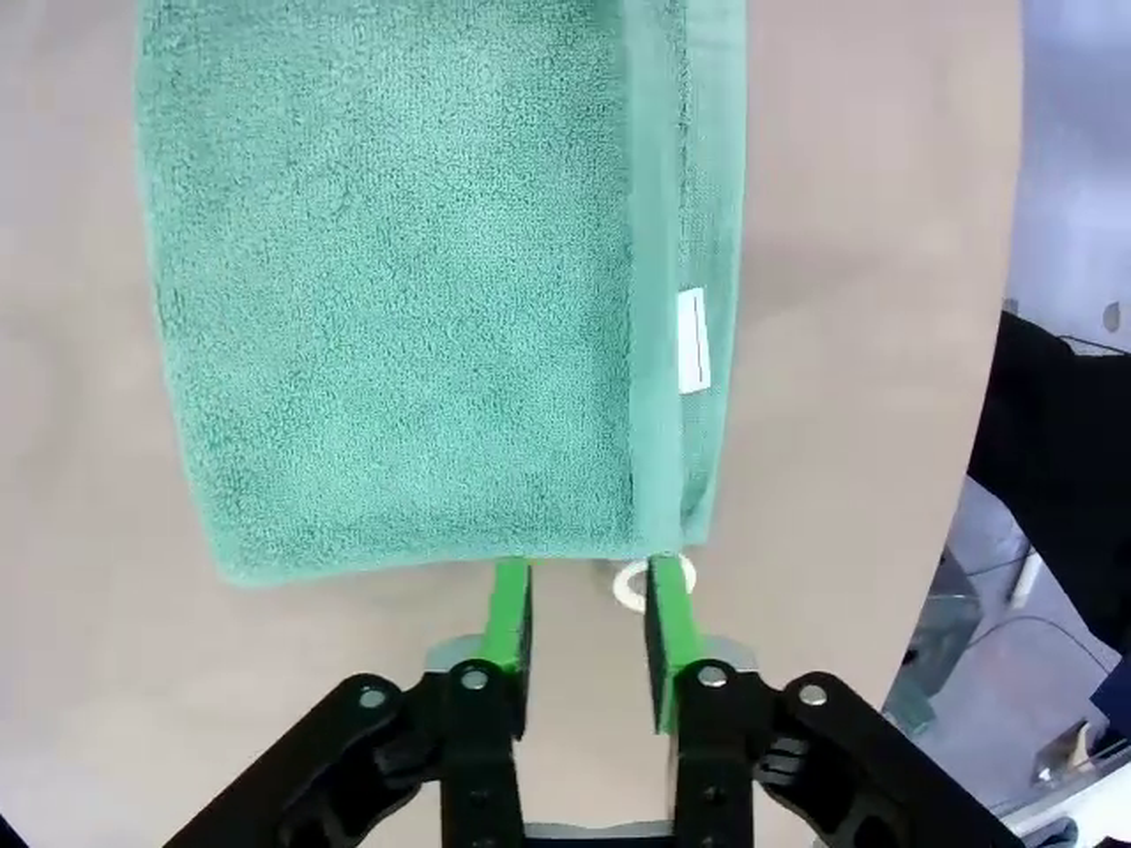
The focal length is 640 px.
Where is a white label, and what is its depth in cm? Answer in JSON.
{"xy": [693, 341], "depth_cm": 19.1}
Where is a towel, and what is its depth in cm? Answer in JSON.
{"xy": [409, 301], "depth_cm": 17.8}
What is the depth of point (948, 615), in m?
0.899
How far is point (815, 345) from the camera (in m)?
0.197
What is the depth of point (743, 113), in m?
0.166
